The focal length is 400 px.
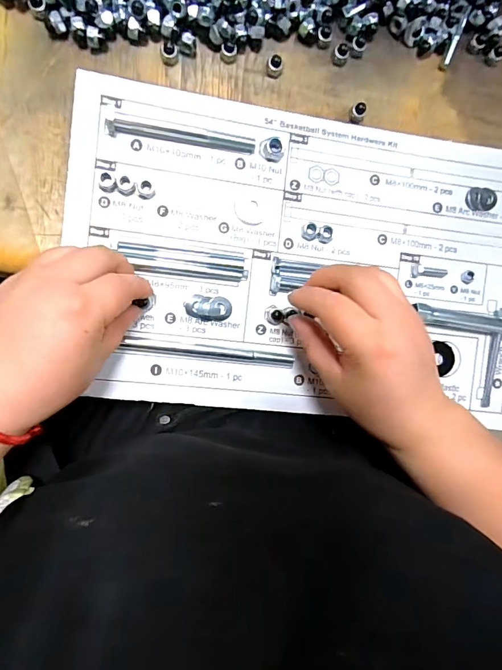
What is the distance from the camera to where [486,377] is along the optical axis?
351 millimetres

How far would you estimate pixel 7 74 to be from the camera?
291 millimetres

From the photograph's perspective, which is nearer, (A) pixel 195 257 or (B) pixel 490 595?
(B) pixel 490 595

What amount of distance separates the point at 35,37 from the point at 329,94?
22.8cm

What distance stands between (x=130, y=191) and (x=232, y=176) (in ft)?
0.26

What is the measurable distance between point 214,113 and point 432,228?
8.09 inches

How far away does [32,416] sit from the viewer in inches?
8.73

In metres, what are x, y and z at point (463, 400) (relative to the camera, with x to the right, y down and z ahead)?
(0.187, 0.058, 0.349)

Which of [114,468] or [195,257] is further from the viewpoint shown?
[195,257]

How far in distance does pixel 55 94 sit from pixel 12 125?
1.55 inches

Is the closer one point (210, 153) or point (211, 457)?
point (211, 457)

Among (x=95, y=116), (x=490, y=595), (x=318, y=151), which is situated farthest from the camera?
(x=318, y=151)

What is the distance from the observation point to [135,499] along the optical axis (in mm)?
186

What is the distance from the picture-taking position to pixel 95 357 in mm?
247

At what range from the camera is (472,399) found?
35.1cm

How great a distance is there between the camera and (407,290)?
0.34 metres

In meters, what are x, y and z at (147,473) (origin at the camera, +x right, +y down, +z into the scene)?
(-0.053, 0.071, 0.203)

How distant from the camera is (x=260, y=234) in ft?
1.05

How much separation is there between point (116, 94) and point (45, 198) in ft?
0.31

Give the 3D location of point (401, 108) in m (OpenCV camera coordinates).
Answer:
(0.129, -0.194, 0.340)

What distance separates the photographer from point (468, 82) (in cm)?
34.8

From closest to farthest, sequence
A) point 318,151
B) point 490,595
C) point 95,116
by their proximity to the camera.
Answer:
point 490,595 → point 95,116 → point 318,151

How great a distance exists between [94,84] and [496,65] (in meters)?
0.34
